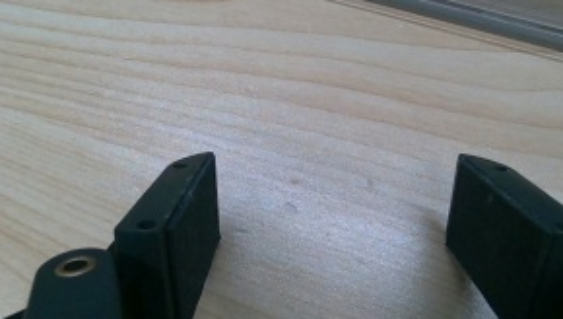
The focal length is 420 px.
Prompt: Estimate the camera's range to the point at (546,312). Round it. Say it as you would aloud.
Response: seven centimetres

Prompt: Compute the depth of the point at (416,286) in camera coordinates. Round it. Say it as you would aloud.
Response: ten centimetres

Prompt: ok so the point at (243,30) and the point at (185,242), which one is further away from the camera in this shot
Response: the point at (243,30)

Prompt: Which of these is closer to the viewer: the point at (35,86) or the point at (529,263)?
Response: the point at (529,263)

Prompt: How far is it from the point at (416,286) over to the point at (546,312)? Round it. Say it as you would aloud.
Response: four centimetres

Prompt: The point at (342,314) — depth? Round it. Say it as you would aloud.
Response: ten centimetres

